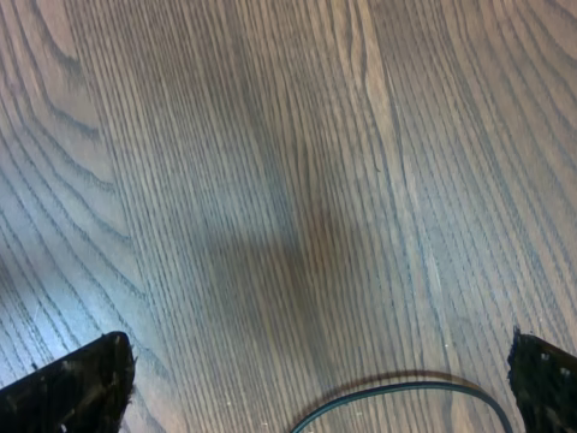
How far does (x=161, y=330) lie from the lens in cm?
23.1

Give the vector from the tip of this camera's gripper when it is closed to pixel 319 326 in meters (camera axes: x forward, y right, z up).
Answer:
(0.133, 0.010, -0.030)

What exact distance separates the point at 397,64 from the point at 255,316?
0.548ft

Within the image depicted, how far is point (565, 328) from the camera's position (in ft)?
0.731

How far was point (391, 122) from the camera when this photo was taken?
22.1 cm

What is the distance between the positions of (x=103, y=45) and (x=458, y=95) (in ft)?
0.662

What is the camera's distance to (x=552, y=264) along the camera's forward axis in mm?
222

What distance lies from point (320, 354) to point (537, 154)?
176 mm

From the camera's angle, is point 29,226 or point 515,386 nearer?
point 515,386

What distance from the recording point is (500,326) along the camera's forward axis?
224 millimetres

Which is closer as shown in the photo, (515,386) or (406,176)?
(515,386)

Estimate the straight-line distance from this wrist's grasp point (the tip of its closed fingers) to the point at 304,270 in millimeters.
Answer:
132

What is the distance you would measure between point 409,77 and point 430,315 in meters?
0.141

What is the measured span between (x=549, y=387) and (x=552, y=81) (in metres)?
0.211

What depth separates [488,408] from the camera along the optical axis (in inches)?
8.92

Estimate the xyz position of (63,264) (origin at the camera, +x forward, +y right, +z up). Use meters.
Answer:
(0.231, -0.126, -0.027)

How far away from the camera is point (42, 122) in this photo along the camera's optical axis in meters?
0.228

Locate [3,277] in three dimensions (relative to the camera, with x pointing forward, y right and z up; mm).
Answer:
(233, -159, -34)

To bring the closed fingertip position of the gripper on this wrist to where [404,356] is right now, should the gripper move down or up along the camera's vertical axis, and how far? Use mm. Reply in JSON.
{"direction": "down", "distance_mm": 50}

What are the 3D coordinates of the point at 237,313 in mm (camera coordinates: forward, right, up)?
(229, -29, -56)

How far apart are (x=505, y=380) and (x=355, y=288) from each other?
11.0cm

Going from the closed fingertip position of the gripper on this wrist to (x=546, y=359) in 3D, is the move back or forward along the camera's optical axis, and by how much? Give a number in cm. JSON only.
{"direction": "back", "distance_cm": 1.9}

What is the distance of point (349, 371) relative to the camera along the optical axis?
0.228m

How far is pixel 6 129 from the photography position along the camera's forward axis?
22.9 cm

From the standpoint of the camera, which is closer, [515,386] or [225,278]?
[515,386]
